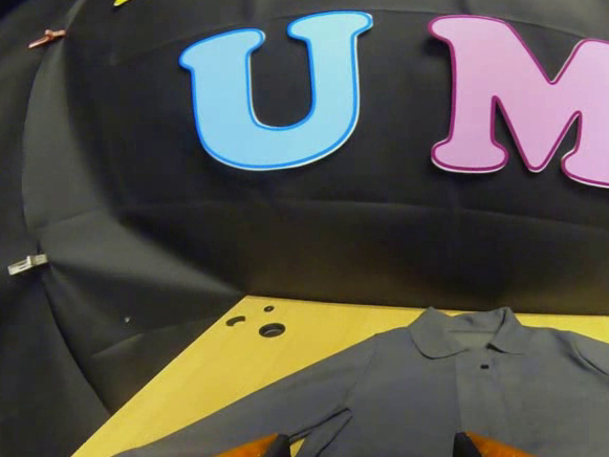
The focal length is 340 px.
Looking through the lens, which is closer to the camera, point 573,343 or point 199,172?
point 573,343

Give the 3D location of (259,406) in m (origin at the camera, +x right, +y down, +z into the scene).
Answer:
(-0.070, 0.259, 0.383)

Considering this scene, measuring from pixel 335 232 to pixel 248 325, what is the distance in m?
0.26

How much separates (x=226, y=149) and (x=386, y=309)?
0.45m

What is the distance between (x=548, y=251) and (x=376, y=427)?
43.3 centimetres

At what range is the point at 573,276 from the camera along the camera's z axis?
45.5cm

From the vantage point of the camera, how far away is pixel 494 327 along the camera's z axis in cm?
48.3

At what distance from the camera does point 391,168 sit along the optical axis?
50.7cm

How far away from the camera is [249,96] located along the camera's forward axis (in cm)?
51.7

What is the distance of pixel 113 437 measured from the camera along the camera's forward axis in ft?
1.08

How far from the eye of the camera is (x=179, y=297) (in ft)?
2.38

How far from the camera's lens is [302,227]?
0.60 metres

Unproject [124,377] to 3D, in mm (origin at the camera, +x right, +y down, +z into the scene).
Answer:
(-451, 363, 644)

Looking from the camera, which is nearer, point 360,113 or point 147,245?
point 360,113

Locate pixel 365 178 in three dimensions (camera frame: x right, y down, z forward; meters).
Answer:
(0.094, -0.092, 0.527)

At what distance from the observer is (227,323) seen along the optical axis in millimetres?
634

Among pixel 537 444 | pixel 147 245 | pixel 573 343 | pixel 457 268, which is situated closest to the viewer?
pixel 537 444

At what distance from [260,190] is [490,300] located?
474mm

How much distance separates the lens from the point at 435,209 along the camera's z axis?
50.8 cm

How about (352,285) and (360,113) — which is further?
(352,285)

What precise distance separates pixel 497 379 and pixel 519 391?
0.04 meters

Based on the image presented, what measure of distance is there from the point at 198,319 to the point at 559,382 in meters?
0.73

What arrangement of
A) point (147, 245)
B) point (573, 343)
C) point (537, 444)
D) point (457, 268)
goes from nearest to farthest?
point (537, 444) < point (573, 343) < point (457, 268) < point (147, 245)
